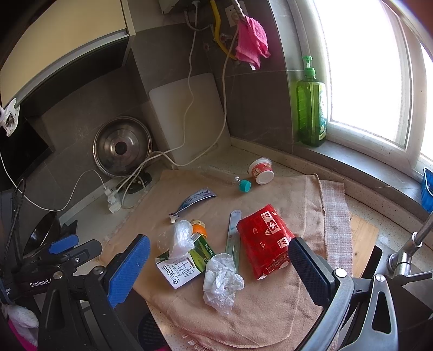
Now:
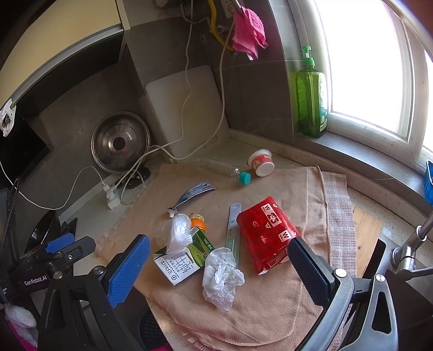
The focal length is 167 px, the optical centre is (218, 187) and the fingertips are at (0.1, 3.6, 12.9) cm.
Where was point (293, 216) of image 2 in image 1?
[291, 223]
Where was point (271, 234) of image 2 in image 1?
[270, 241]
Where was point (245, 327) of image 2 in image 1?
[243, 330]
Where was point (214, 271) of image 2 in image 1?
[214, 275]
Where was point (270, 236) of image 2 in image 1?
[269, 243]
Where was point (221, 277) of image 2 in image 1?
[221, 282]
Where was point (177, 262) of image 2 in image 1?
[179, 267]
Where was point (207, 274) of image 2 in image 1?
[208, 279]
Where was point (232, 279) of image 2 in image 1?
[232, 283]
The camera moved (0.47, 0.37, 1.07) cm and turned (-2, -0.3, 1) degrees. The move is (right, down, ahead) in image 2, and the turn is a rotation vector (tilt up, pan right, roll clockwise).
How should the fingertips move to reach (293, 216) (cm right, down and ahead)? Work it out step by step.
Match in image 1: (291, 223)
Lens distortion: small
With the camera's turn undone = (291, 223) rotated by (2, 0.3, -1) degrees = (292, 216)
Disparity in x = 292 − 293 = -1 px, too small to triangulate
Depth ≈ 33.5 cm
Right of the camera ≈ 16.4 cm
Down from the camera ≈ 6.3 cm
From the fingertips = (right, down, depth) − fingertips = (16.4, 6.3, 33.5) − (0.1, 3.6, 12.9) = (16.3, 2.7, 20.6) cm
Would the fingertips close on that exact spot? no
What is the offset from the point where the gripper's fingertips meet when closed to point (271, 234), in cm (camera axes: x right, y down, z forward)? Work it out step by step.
Match in image 1: (270, 241)
Lens distortion: small
With the camera's turn undone = (270, 241) rotated by (2, 0.3, -1) degrees = (271, 234)
Disparity in x = 271 − 271 = 0 px, too small to triangulate
Depth ≈ 26.7 cm
Right of the camera ≈ 9.0 cm
Down from the camera ≈ 8.1 cm
From the fingertips = (right, down, depth) − fingertips = (9.0, 8.1, 26.7) − (0.1, 3.6, 12.9) = (8.9, 4.5, 13.8) cm
Would the fingertips close on that exact spot? no
